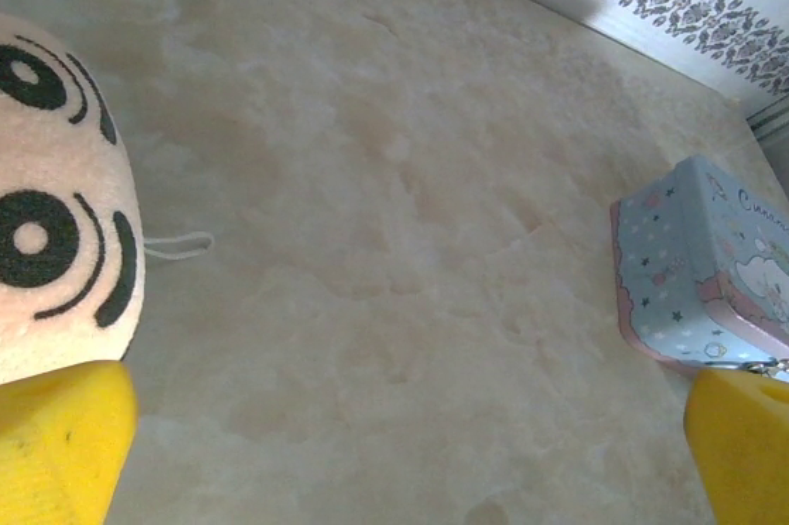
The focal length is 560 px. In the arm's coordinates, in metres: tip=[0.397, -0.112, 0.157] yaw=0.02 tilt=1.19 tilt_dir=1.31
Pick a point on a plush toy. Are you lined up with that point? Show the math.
Plush toy: pixel (52, 229)
Going straight down, the gripper lands at: (169, 496)
Offset right in the image ≈ -0.062 m
Offset up in the image ≈ 0.040 m
Image right, in the arm's axes = (cos(yaw), sin(yaw)) = (cos(0.02), sin(0.02)) = (1.000, 0.020)
Image up, in the arm's axes = (-sin(yaw), cos(yaw)) = (-0.020, 1.000)
Move = offset right * image right + offset up * image up = -0.062 * (1.000, 0.020) + 0.040 * (-0.020, 1.000) = (-0.063, 0.039) m
New position = tip + move = (0.397, -0.112) + (-0.063, 0.039) = (0.334, -0.073) m
Distance to move = sqrt((-0.063)^2 + 0.039^2) = 0.074 m
Lined up (within 0.02 m)? 0.074 >= 0.02, so no
